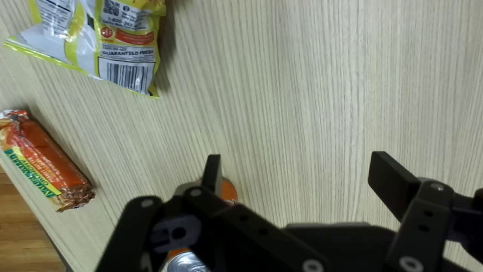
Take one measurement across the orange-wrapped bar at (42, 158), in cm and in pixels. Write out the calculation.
Actual size ≈ 4.6 cm
Edge pixels: (24, 175), (58, 145)
Size in the image = √((58 − 24)² + (175 − 145)²) = 45 px
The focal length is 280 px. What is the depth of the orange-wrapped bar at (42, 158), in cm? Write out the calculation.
Distance from the camera = focal length × actual size ÷ size in the image = 280 × 4.6 ÷ 45 = 28.6 cm
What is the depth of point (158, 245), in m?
0.102
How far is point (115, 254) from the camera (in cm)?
8.1
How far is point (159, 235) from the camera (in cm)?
10.1
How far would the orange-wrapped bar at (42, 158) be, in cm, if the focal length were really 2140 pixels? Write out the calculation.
Distance from the camera = focal length × actual size ÷ size in the image = 2140 × 4.6 ÷ 45 = 218.8 cm
